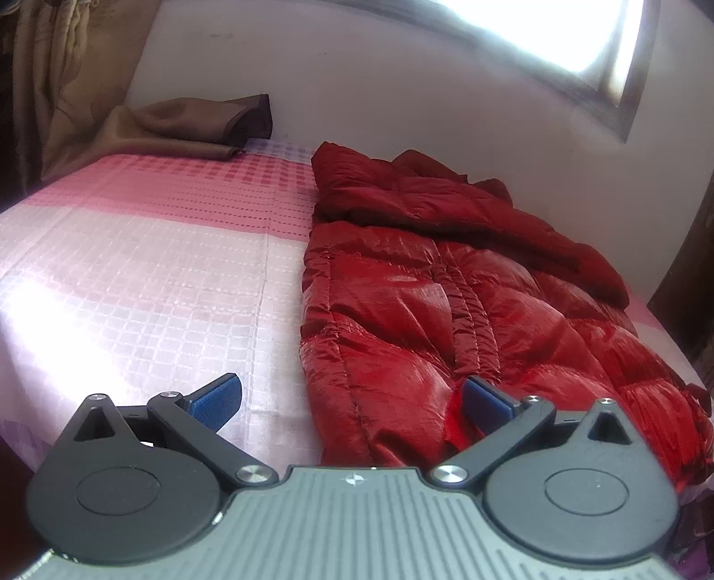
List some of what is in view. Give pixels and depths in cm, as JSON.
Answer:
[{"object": "bed", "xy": [156, 276], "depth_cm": 22.4}]

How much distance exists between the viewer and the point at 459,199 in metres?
0.378

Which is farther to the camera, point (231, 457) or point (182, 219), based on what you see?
point (182, 219)

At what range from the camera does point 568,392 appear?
0.586 ft

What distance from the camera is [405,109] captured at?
0.616 meters

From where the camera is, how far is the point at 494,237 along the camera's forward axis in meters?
0.367

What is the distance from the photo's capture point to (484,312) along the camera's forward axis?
244 mm

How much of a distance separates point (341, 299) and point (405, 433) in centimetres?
10.0

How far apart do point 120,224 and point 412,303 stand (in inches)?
10.88

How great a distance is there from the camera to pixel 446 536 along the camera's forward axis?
0.041 m

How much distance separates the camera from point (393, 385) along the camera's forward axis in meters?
0.155

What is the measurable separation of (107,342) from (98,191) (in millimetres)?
246

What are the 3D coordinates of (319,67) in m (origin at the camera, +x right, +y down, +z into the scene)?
(-0.076, -0.448, 0.563)

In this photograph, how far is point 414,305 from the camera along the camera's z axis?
0.709 feet

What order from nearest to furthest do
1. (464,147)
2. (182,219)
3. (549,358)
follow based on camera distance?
(549,358), (182,219), (464,147)

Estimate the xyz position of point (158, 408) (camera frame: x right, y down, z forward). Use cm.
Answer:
(-5.7, 3.4, 8.0)

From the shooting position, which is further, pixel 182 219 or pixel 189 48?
pixel 189 48

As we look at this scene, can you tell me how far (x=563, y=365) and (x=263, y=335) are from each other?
220mm
